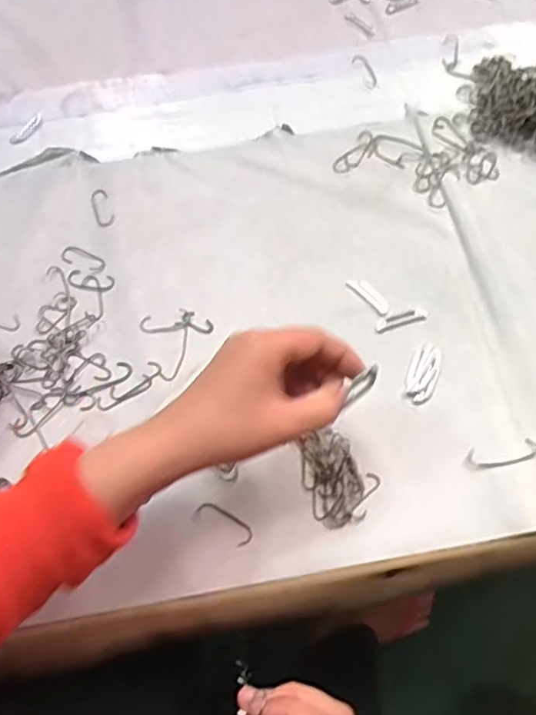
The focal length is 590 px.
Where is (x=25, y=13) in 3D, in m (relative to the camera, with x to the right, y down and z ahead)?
(-0.264, -0.375, 0.600)

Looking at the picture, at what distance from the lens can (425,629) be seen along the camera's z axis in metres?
1.051

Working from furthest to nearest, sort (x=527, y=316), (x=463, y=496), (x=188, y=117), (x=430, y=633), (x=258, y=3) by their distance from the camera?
(x=430, y=633)
(x=258, y=3)
(x=188, y=117)
(x=527, y=316)
(x=463, y=496)

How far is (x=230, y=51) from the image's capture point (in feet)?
1.938

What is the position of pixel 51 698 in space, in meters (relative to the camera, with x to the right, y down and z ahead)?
(-0.154, 0.241, 0.431)

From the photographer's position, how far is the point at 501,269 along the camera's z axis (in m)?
0.499

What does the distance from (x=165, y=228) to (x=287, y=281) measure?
120 mm

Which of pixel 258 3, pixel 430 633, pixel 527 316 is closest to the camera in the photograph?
pixel 527 316

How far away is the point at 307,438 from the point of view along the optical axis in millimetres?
446

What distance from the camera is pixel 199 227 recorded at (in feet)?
1.670

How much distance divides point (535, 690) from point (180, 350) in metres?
0.961

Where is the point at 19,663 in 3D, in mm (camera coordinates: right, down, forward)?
(-163, 199, 393)

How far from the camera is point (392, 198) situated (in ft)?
1.721

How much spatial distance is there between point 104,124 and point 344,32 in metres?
0.269

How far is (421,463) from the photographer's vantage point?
44.3 centimetres

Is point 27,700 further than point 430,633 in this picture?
No

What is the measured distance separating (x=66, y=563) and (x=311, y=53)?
525 millimetres

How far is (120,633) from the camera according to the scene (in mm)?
403

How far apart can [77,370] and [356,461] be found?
226 mm

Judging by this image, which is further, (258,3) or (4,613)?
(258,3)

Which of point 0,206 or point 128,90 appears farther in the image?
point 128,90

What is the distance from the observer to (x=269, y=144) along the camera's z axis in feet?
1.787

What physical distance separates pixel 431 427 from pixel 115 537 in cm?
24.2
